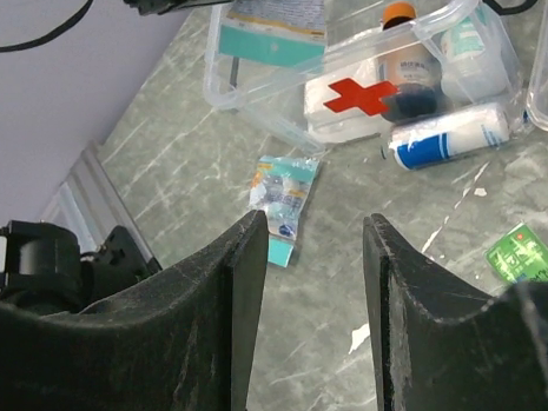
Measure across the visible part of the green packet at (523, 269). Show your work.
Physical size ~ 3.0 cm
Edge pixels: (510, 282), (547, 248)
Size in pixels = sqrt((547 - 510)**2 + (282 - 248)**2) = 50 px
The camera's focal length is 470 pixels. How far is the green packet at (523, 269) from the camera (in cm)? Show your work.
Distance from the camera = focal length * physical size / size in pixels = 470 * 3.0 / 50 = 28.2 cm
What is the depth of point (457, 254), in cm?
32.7
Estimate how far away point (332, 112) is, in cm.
36.6
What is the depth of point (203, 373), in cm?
8.0
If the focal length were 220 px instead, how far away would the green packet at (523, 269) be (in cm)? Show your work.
Distance from the camera = focal length * physical size / size in pixels = 220 * 3.0 / 50 = 13.2 cm
